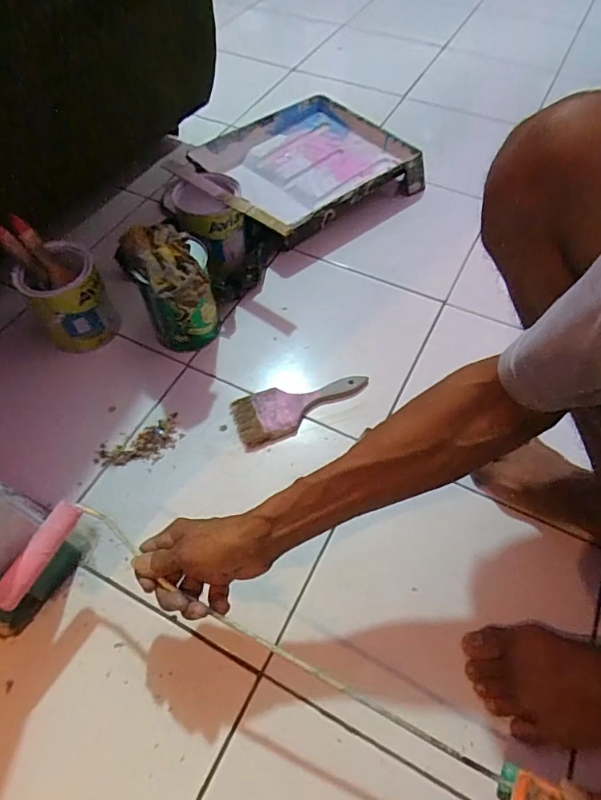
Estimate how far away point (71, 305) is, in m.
0.66
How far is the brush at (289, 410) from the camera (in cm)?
67.6
